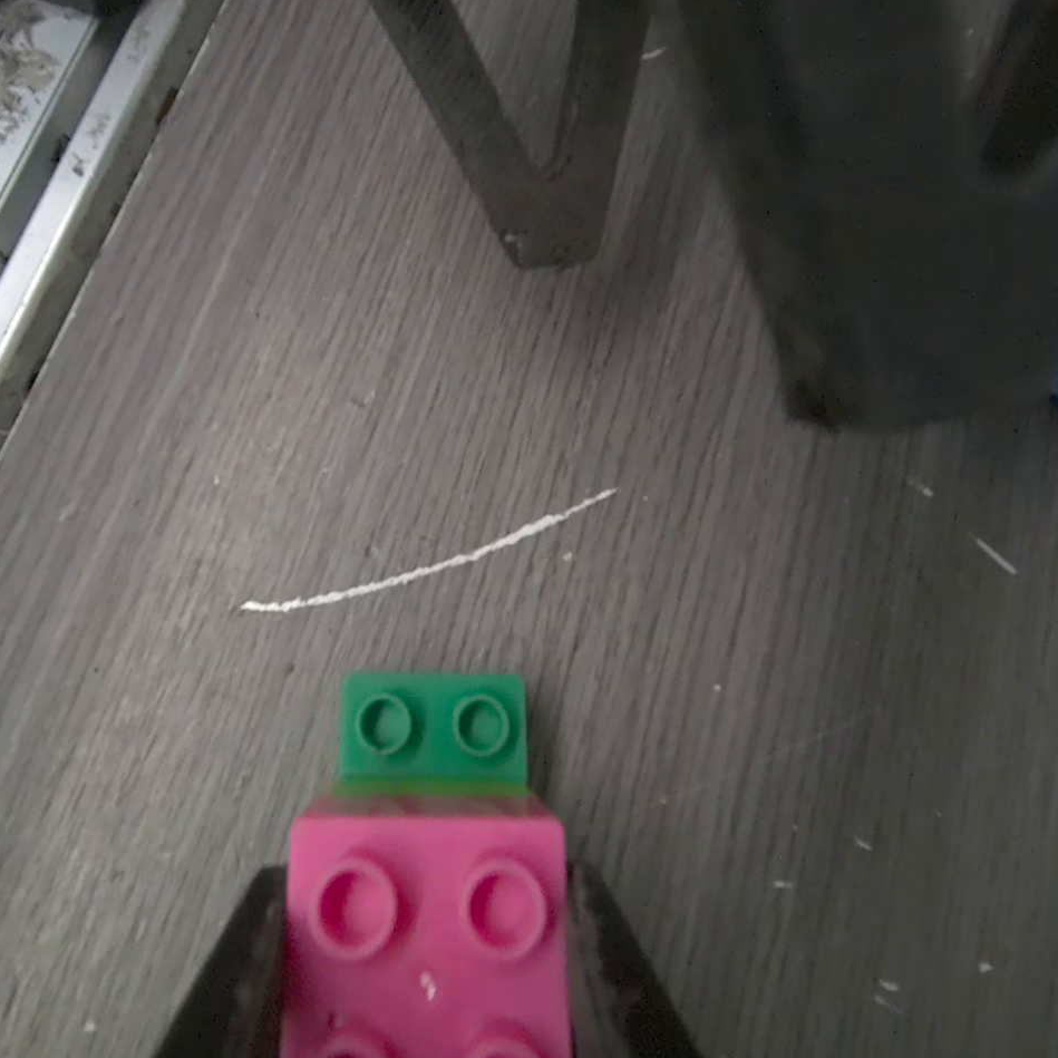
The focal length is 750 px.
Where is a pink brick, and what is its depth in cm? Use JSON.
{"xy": [425, 957], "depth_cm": 8.3}
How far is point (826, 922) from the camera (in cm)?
13.3
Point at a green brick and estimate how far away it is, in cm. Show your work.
Position in the image: (436, 728)
Edges: (339, 733), (527, 735)
Size in pixels = sqrt((527 - 339)**2 + (735 - 733)**2) = 188 px
Actual size ~ 3.1 cm
Depth = focal length * actual size / size in pixels = 750 * 3.1 / 188 = 12.4 cm
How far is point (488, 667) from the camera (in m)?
0.147
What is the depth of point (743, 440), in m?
0.156
